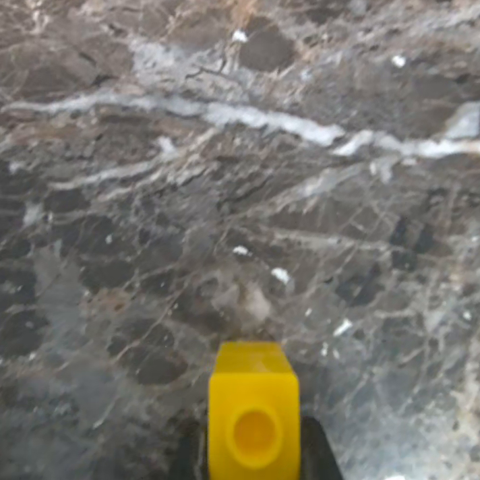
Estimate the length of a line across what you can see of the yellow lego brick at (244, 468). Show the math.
True size ≈ 1.5 cm
Edge pixels: (209, 468), (298, 468)
Size in the image = 298 - 209 = 89 px
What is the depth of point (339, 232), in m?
0.12
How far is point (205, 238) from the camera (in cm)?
12.2
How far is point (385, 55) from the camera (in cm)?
13.1
